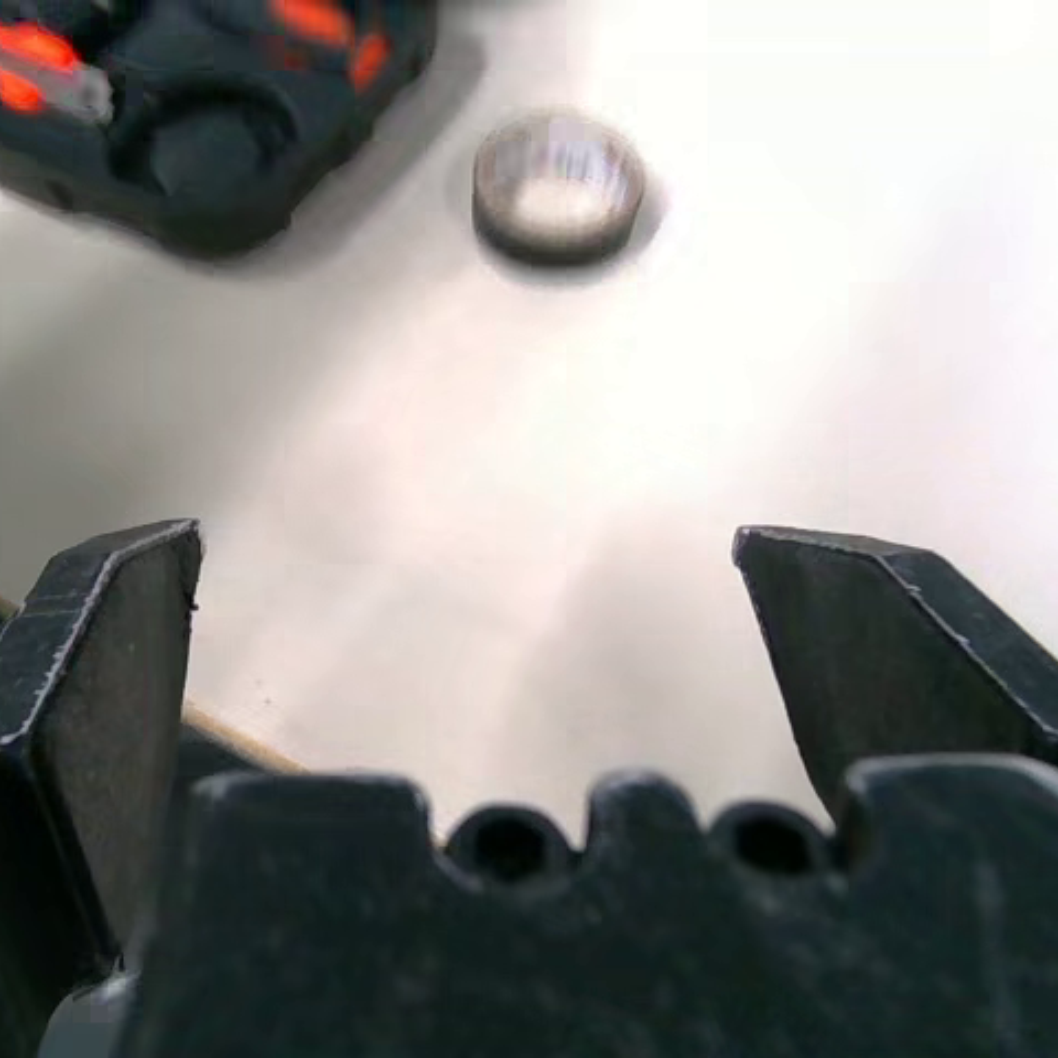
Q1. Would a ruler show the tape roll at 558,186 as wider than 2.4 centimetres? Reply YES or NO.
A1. YES.

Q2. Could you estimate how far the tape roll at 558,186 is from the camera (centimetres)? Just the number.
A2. 25.6

